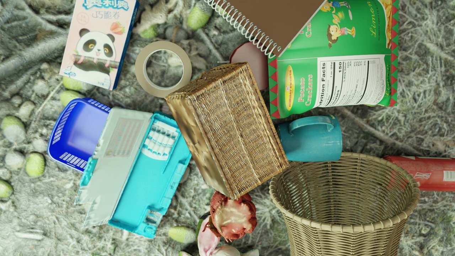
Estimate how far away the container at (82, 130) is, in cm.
55.2
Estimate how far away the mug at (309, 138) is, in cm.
57.4
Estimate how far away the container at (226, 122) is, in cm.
52.9
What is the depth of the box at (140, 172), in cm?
57.0
